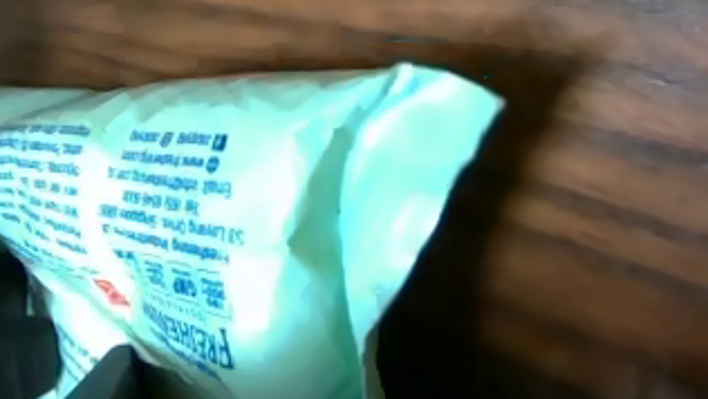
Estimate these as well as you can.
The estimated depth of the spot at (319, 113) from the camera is 6.9cm.
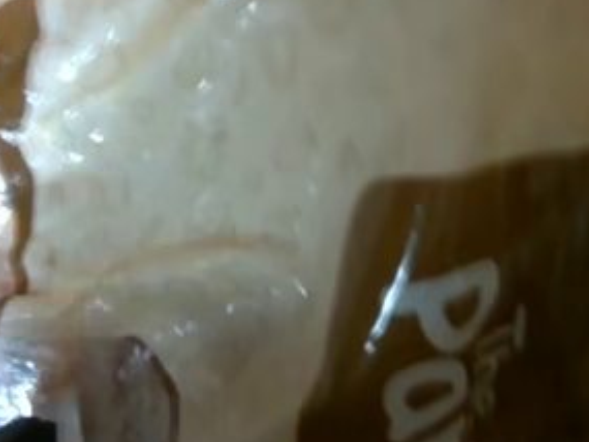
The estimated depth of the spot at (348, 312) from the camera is 8.9cm.
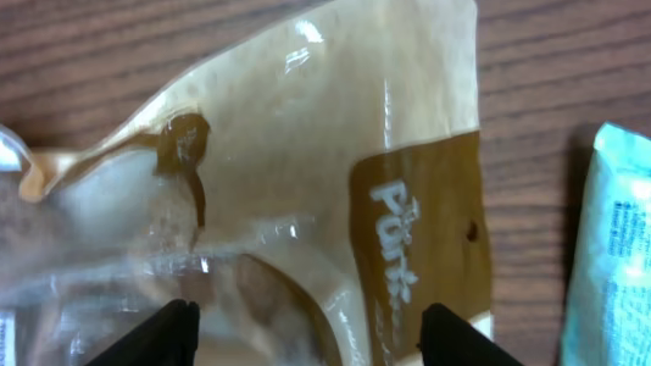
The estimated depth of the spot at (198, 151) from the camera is 13.2cm.
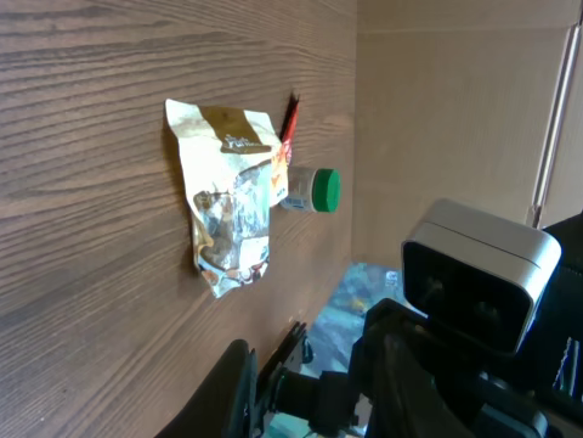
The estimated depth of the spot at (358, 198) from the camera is 103.5cm.
